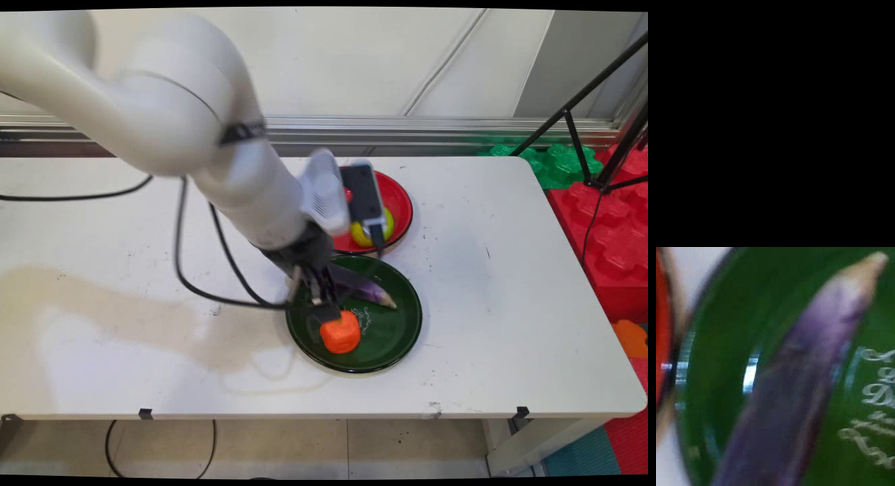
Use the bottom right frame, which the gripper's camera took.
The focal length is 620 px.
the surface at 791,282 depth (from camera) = 0.34 m
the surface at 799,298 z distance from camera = 0.34 m
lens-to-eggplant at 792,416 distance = 0.29 m
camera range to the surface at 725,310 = 0.33 m
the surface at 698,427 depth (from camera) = 0.33 m
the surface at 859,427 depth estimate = 0.33 m
